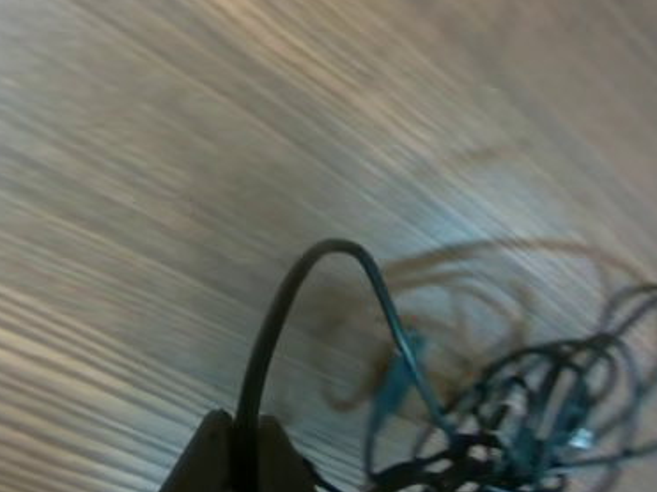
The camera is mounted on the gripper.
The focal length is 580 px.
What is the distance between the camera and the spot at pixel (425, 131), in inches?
I'd say 9.5 inches.
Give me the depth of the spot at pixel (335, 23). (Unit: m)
The camera is 0.208 metres from the spot at pixel (335, 23).
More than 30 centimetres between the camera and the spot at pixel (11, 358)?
no
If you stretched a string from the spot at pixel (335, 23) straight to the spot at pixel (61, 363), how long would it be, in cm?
It's about 16.5 centimetres.
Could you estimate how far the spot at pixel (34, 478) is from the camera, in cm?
The spot at pixel (34, 478) sits about 22.6 centimetres away.
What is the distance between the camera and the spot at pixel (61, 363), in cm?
21.2 centimetres or so.
